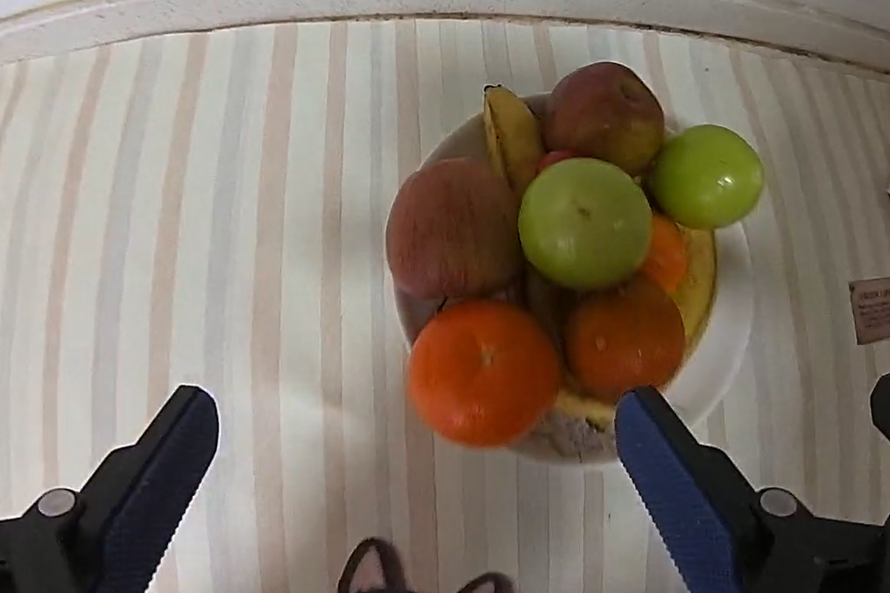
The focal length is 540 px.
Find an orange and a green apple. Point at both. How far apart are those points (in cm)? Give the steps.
Orange: pixel (485, 370), depth ≈ 20.3 cm
Green apple: pixel (582, 219), depth ≈ 18.9 cm
Gap across the image ≈ 6.7 cm
Depth gap = 20.3 - 18.9 = 1.4 cm
Straight-line distance = sqrt(gap across the image^2 + depth gap^2) = sqrt(6.7^2 + 1.4^2) = 6.8 cm
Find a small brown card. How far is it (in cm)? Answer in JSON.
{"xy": [870, 318], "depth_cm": 29.6}
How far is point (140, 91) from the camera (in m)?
0.324
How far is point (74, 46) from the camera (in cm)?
32.9
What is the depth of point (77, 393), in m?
0.264
